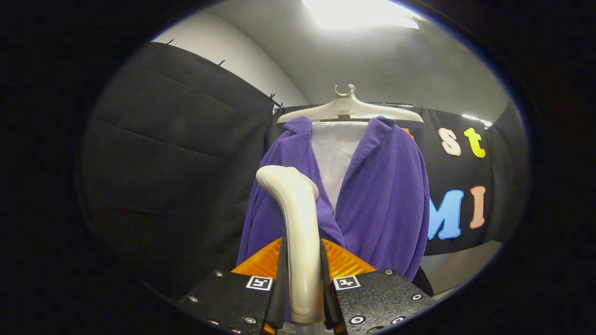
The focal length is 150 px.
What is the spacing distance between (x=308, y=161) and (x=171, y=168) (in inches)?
25.47

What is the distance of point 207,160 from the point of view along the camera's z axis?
0.671m

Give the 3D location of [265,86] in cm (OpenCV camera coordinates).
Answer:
(-50.3, -133.2, 169.5)

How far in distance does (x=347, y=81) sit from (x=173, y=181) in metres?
2.839

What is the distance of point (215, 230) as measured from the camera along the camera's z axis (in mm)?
656

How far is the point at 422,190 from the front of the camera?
19.8 cm

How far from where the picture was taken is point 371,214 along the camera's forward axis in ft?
0.684

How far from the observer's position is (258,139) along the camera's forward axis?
988 millimetres

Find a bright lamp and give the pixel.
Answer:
(358, 11)

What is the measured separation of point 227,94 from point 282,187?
0.978 m

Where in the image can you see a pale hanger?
(349, 109)

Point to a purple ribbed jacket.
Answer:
(382,200)

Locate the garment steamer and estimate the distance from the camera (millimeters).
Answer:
(298, 223), 127 millimeters

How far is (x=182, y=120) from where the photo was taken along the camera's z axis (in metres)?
0.539

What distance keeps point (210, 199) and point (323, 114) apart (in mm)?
702

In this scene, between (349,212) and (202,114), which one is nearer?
(349,212)

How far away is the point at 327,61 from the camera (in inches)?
68.09

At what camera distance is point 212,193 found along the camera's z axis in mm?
690

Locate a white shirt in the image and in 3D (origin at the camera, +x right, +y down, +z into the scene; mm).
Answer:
(336,153), at (64, -43, 285)

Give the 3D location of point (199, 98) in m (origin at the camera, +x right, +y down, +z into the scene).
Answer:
(-0.577, -0.481, 0.607)

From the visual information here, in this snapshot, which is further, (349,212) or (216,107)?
(216,107)

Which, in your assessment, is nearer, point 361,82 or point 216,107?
point 216,107
